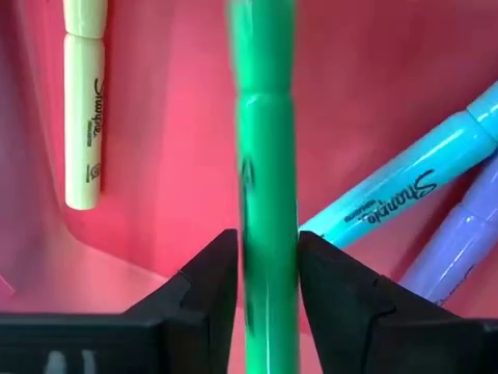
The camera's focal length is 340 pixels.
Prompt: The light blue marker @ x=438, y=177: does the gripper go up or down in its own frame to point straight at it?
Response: up

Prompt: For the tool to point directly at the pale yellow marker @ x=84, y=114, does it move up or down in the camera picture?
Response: up

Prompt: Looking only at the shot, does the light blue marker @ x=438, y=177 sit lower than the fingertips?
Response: no

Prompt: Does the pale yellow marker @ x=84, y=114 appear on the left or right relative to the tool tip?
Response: left

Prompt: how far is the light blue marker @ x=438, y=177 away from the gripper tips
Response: 58 mm

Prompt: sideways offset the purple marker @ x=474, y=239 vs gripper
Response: right: 72 mm

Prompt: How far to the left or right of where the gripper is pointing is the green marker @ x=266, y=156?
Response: left: 4 mm

